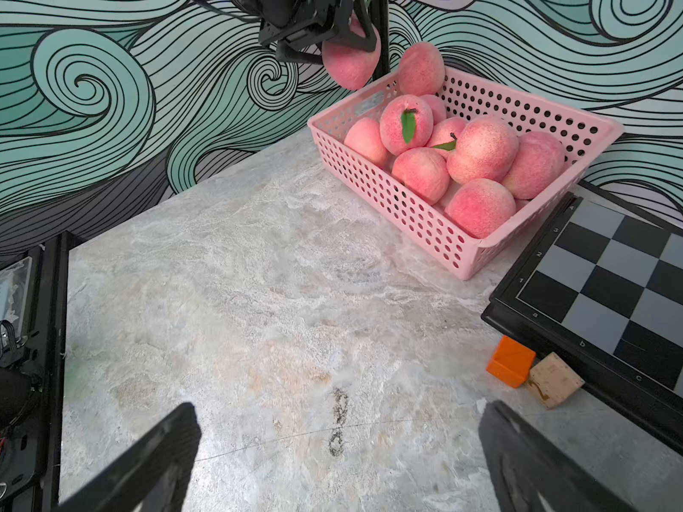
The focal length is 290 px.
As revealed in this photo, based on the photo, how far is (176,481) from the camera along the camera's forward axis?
85 mm

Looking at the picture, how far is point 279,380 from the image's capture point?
318mm

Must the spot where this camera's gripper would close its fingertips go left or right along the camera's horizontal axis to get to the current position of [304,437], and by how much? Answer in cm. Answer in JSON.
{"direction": "left", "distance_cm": 3.4}

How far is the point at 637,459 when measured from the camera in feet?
0.777

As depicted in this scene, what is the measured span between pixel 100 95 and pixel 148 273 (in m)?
0.282

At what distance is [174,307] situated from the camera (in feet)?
1.307

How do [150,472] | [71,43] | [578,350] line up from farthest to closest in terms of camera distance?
[71,43]
[578,350]
[150,472]

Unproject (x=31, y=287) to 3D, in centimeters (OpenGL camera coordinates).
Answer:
(-51.0, -4.8, -45.8)

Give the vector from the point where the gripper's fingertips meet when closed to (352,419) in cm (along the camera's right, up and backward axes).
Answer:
(1.3, -10.0, -18.9)

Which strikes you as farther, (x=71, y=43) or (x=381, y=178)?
(x=71, y=43)

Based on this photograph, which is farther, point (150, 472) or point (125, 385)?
point (125, 385)

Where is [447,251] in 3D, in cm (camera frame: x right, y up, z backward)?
(12.4, 0.5, -34.1)

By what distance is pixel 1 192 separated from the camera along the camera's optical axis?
452 mm

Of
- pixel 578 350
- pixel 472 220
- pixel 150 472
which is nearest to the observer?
pixel 150 472

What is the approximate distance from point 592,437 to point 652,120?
345 mm

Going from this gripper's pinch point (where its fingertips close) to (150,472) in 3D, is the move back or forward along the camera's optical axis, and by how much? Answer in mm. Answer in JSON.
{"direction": "back", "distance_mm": 21}

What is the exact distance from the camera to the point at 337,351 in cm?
32.8

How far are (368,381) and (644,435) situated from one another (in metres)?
0.230

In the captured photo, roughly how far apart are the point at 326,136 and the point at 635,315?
39.6 centimetres

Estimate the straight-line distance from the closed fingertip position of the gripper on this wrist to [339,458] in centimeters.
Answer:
21.3

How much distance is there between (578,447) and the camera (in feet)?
0.808

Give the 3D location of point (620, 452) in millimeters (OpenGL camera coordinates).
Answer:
(227, -150, -241)

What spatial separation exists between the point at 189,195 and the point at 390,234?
1.286ft

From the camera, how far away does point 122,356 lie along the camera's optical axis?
367 millimetres

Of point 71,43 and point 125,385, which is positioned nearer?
point 125,385

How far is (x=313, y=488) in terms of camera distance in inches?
10.18

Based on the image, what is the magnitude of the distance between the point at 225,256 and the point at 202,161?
0.268 meters
